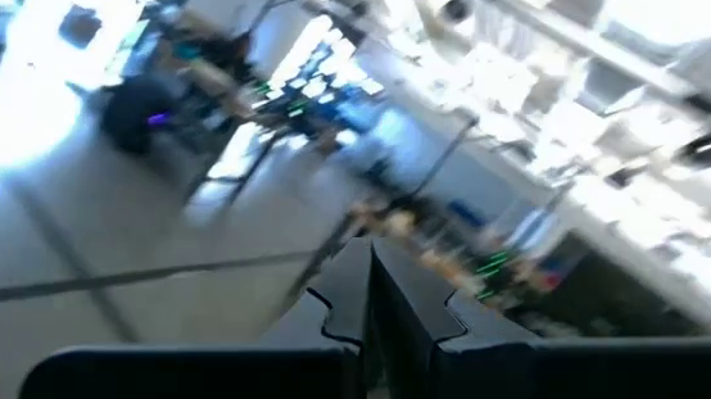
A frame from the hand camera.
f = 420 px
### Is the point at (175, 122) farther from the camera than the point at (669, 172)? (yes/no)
no

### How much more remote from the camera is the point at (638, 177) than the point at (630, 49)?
Just about 87 centimeters.

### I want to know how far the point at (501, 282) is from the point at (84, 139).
Best guess: 329 centimeters.

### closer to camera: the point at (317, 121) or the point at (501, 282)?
It's the point at (501, 282).

